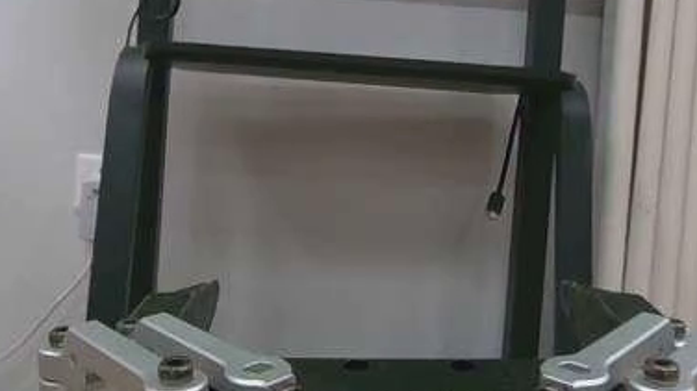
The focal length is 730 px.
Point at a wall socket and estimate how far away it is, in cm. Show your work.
Pixel: (82, 188)
Edge pixels: (83, 239), (89, 154)
Size in pixels = √((89 − 83)² + (239 − 154)²) = 85 px
Real size ≈ 12.6 cm
Depth = focal length × real size / size in pixels = 730 × 12.6 / 85 = 108.2 cm
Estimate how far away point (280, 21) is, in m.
1.08
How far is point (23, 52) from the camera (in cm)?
106.1
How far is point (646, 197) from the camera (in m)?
0.96
